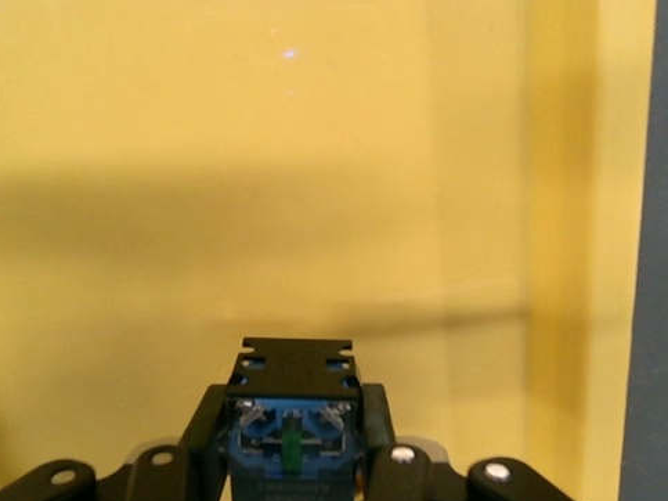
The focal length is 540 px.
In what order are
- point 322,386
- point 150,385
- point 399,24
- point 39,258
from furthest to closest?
point 150,385 > point 39,258 > point 399,24 > point 322,386

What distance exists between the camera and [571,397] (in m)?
0.195

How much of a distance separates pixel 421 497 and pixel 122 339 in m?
0.132

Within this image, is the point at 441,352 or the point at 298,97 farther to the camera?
the point at 441,352

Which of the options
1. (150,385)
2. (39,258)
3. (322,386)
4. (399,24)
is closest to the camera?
(322,386)

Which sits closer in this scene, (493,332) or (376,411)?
(376,411)

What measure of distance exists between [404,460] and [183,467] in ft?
0.158

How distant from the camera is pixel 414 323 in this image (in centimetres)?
20.0

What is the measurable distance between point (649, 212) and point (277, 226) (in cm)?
13.3

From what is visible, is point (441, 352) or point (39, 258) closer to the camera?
point (39, 258)

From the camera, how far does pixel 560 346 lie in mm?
193

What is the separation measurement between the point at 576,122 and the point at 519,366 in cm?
9.7

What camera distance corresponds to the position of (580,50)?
0.152 meters

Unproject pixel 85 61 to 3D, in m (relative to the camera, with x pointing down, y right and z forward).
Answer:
(-0.058, -0.076, 0.159)

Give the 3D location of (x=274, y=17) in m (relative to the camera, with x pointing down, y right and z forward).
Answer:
(-0.070, -0.018, 0.158)

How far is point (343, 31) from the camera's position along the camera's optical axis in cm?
16.1

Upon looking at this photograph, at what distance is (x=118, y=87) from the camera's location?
16.2 centimetres

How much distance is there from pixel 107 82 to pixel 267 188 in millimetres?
60

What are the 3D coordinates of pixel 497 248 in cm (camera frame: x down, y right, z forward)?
(-0.1, 5.8, 19.1)

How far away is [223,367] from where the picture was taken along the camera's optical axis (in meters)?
0.202

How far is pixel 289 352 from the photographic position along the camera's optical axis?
0.157 metres

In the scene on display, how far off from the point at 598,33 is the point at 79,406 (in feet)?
0.712

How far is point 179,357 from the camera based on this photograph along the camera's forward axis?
0.200 m
